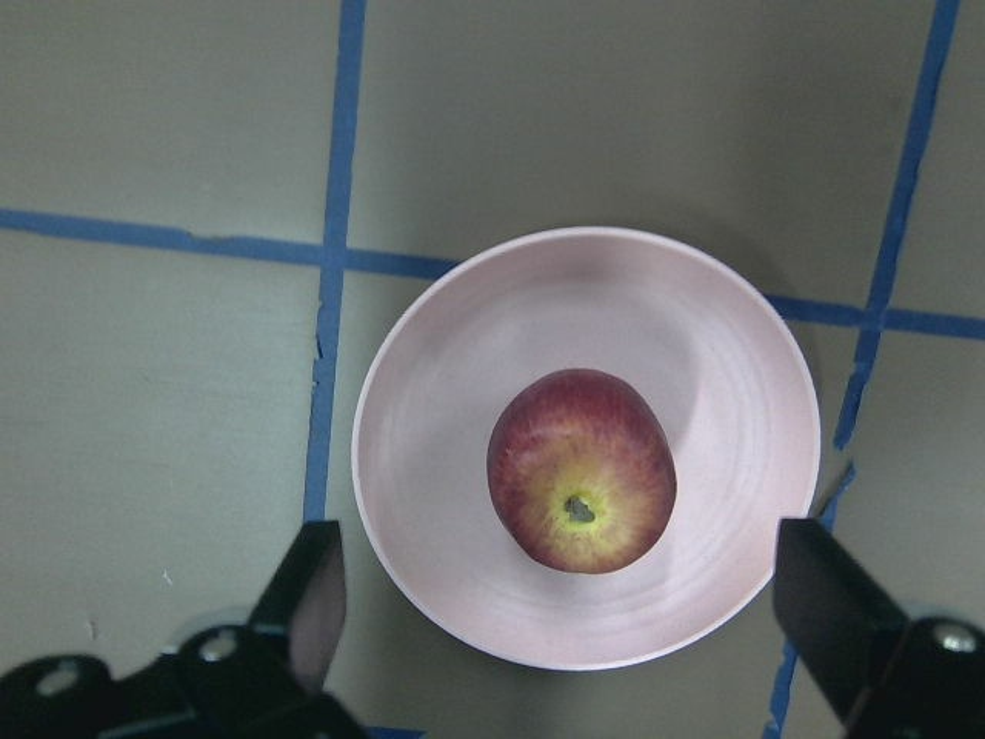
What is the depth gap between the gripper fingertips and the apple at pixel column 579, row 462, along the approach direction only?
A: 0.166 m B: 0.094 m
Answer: B
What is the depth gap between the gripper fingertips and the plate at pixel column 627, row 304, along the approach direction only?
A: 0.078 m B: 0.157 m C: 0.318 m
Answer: B
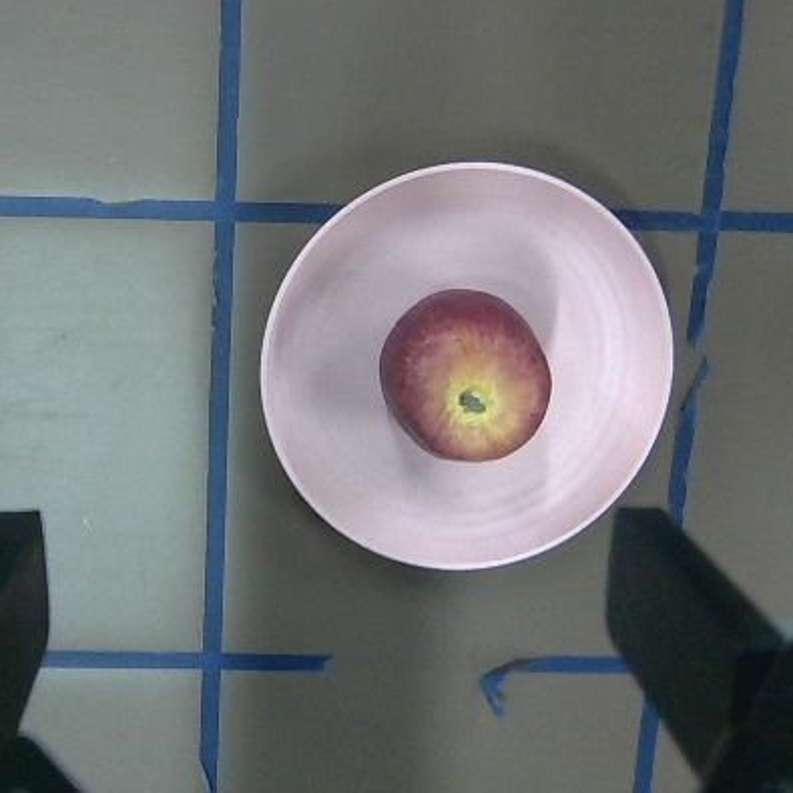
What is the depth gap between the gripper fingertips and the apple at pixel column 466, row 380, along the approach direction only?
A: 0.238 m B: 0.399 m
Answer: A
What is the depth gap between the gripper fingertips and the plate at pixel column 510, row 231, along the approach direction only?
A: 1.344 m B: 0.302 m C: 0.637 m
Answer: B
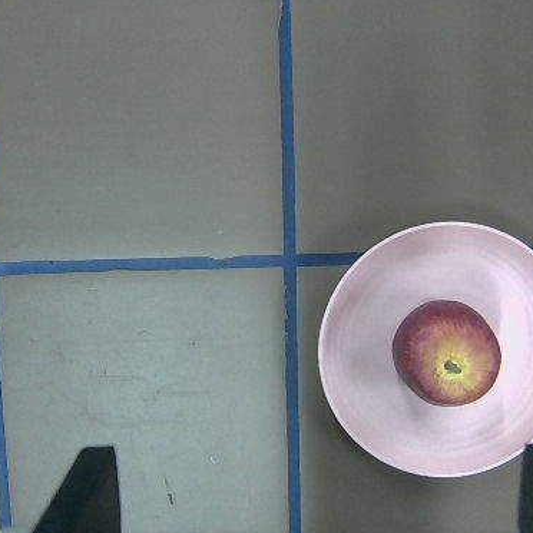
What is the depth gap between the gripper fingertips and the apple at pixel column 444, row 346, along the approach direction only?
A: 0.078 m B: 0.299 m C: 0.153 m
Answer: B
